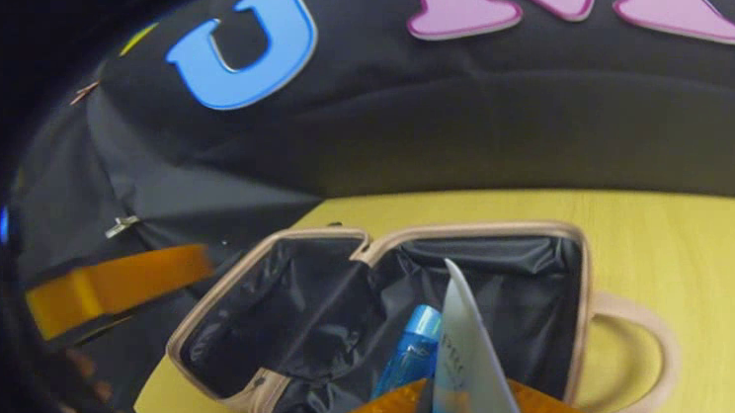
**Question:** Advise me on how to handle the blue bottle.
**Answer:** Grip it gently around its sides and keep it upright with the cap closed so it doesn't leak.

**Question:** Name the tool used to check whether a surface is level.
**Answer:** A spirit level

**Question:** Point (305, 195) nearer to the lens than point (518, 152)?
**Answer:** nope

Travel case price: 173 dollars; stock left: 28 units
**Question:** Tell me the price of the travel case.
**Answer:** The travel case costs 173 dollars.

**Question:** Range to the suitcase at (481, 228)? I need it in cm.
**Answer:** approx. 28.9 centimetres

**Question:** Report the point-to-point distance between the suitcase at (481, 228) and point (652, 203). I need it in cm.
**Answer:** approx. 27.2 centimetres

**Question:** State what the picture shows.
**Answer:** It shows an open small case on a light wooden table, with a blue bottle and a white tube, in front of a black backdrop.

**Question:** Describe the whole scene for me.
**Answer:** A small open case with a black lining and a beige-pink rim sits on a light wooden surface, with a blue bottle inside it and a white tube in front. Orange gripper fingers show at the edges of the view. Behind it is a dark backdrop with large blue and pink letter-like shapes.

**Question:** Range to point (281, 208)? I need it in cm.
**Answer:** approx. 70.5 centimetres

